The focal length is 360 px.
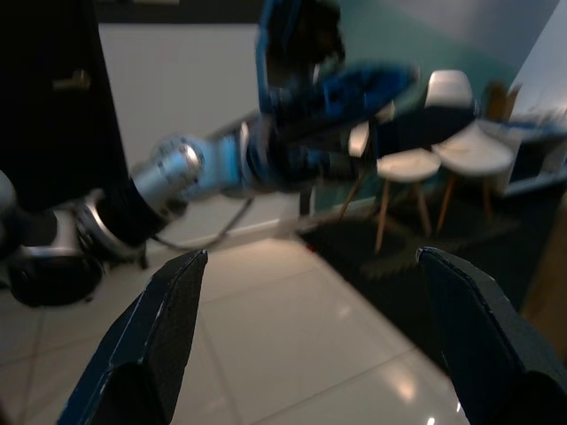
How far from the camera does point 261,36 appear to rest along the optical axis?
0.215 meters

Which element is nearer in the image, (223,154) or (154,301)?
(154,301)

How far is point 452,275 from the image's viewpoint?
9.1cm

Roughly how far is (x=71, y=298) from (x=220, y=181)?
16.9cm

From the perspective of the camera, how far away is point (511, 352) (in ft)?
0.222

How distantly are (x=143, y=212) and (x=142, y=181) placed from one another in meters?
0.026

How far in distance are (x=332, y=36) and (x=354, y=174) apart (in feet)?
0.292

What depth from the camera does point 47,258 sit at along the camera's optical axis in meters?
0.280

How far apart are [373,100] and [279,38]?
0.083 metres

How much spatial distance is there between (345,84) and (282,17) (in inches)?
2.63

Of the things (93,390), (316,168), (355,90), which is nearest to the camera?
(93,390)

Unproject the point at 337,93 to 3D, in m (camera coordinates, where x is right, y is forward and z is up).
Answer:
(0.026, 0.170, 0.053)

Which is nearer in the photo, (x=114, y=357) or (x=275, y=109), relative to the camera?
(x=114, y=357)

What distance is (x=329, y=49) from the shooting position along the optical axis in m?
0.230

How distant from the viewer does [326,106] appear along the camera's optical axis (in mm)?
176

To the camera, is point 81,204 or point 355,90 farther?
point 81,204

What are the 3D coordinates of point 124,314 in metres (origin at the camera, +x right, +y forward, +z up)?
(-0.034, 0.076, -0.023)

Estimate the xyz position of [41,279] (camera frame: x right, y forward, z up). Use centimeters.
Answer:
(-19.3, 28.5, -5.9)

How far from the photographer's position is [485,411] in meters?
0.074

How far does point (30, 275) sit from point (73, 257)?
1.28 inches

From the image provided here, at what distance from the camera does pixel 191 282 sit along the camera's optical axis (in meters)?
0.098

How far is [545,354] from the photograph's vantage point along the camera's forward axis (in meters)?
0.066

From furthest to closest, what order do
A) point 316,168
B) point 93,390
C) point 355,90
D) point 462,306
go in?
1. point 316,168
2. point 355,90
3. point 462,306
4. point 93,390
